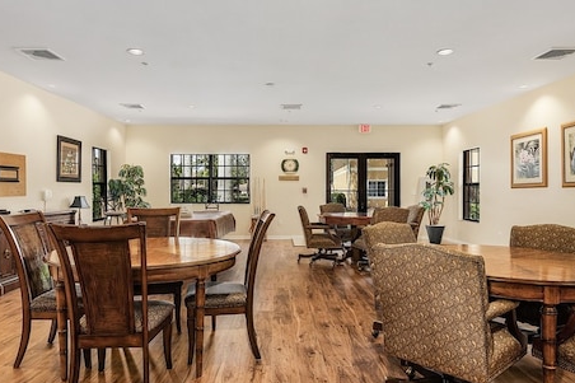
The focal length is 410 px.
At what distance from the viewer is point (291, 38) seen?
4193 millimetres

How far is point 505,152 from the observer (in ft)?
23.9

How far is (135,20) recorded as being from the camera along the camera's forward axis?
368 centimetres

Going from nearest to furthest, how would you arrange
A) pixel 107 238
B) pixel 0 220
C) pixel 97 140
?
pixel 107 238 < pixel 0 220 < pixel 97 140

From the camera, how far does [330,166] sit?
9944 mm

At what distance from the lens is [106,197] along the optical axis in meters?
8.49

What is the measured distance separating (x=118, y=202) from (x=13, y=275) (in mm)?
4015

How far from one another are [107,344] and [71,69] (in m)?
4.26

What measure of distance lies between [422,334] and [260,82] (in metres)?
4.61

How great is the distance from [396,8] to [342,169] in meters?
6.55

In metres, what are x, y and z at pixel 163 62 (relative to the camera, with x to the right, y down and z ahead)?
(-1.51, -1.55, 4.92)

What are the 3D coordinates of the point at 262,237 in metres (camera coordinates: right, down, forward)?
(-0.17, 0.31, 2.74)

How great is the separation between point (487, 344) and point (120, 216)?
757 cm

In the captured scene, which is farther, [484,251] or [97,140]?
[97,140]

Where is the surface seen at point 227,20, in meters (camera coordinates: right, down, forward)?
(-0.56, -1.54, 3.73)

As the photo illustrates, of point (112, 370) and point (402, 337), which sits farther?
point (112, 370)

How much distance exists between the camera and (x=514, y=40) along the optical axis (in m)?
4.33

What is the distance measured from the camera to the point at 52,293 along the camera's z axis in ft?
8.55

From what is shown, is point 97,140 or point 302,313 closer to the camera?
point 302,313

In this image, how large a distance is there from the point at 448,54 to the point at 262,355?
3849mm

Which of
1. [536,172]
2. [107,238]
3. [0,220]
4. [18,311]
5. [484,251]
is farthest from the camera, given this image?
[536,172]

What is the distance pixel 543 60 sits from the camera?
198 inches

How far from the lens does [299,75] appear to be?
218 inches
